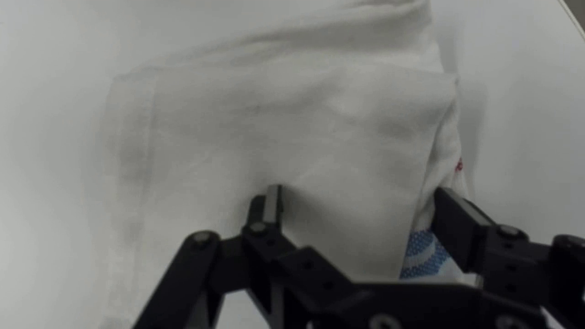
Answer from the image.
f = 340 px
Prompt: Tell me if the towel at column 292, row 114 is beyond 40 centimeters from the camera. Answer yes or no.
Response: No.

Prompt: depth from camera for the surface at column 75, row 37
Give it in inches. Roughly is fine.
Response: Around 7 inches.

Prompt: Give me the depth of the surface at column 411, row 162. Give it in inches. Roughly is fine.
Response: Around 6 inches.

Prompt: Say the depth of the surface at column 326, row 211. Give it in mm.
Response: Around 161 millimeters.

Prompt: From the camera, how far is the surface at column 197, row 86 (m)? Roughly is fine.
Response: Around 0.16 meters.

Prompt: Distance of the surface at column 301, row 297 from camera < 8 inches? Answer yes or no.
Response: Yes.

